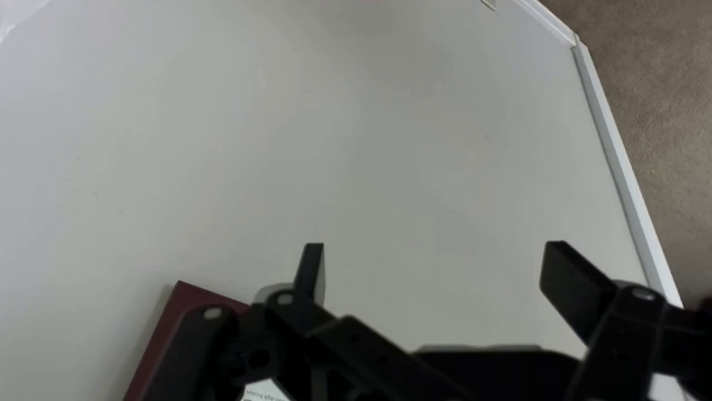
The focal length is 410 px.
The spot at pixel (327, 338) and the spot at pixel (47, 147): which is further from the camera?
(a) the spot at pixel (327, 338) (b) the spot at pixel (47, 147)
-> (b) the spot at pixel (47, 147)
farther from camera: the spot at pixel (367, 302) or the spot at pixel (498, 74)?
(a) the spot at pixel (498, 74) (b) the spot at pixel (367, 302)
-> (a) the spot at pixel (498, 74)
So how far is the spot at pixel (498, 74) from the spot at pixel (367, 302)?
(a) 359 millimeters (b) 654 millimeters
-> (b) 654 millimeters
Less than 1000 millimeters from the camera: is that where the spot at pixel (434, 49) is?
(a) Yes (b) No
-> (a) Yes
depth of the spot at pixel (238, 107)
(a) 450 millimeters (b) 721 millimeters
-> (a) 450 millimeters
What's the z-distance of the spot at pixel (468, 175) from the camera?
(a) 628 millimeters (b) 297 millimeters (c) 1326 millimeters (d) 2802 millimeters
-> (a) 628 millimeters
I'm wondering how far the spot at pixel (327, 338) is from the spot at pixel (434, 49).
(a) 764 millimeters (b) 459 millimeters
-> (a) 764 millimeters
